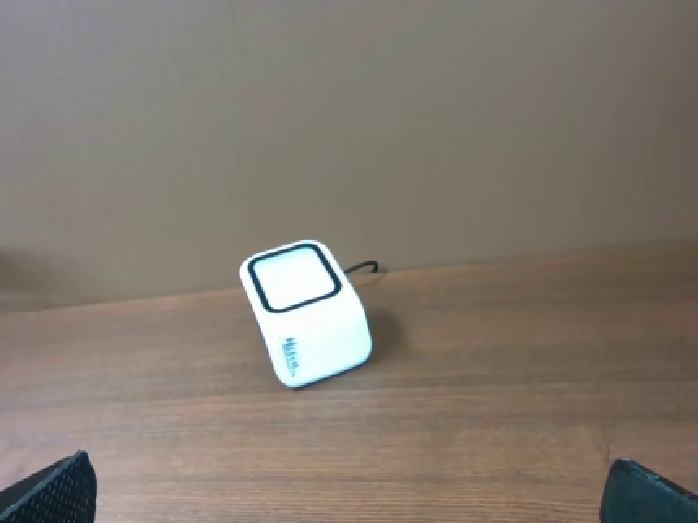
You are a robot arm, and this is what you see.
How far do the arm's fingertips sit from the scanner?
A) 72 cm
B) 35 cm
B) 35 cm
